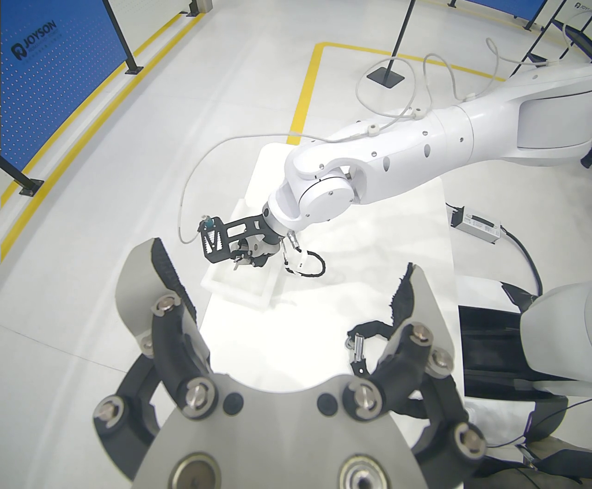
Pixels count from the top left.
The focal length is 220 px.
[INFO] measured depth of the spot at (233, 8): 2.8m
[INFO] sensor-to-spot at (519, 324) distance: 0.8m
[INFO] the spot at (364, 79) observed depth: 2.1m
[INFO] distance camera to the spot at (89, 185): 1.5m
